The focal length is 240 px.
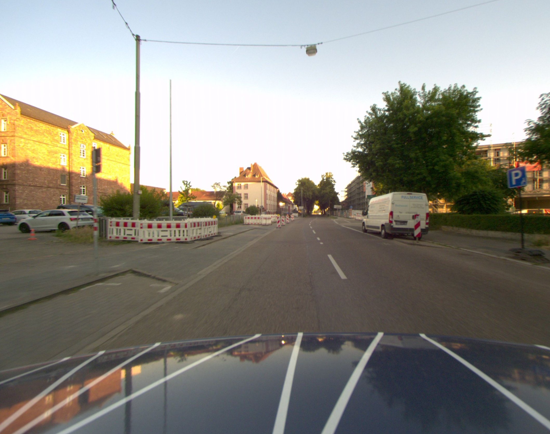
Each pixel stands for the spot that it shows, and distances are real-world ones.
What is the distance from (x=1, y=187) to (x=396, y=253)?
195 ft

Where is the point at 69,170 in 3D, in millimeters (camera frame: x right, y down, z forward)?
(-38692, -8844, 50209)

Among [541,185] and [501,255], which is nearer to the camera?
[501,255]

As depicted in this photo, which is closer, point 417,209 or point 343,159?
point 417,209

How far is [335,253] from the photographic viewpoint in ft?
29.7

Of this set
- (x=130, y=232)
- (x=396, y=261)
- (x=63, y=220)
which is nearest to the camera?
(x=396, y=261)

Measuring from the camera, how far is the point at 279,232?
19.4m

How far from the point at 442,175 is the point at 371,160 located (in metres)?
4.95

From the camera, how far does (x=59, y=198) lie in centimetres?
4845

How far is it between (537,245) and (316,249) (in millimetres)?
8691

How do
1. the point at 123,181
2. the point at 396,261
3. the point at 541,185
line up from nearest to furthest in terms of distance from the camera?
the point at 396,261, the point at 541,185, the point at 123,181

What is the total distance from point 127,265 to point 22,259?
13.3 feet

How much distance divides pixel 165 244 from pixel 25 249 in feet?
16.5

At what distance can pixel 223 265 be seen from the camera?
7898mm

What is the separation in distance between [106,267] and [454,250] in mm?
12729

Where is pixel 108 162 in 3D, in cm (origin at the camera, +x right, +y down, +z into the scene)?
(-3690, -1242, 5831)

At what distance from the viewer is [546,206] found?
38.3m

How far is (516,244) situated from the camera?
9658 mm

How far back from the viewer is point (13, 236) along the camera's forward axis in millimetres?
15469

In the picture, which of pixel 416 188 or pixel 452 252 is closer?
pixel 452 252

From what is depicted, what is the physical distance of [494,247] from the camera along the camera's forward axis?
933 centimetres

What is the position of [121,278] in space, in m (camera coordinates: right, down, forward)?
(-3.83, 1.56, 6.57)

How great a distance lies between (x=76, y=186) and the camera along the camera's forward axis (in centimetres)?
5078
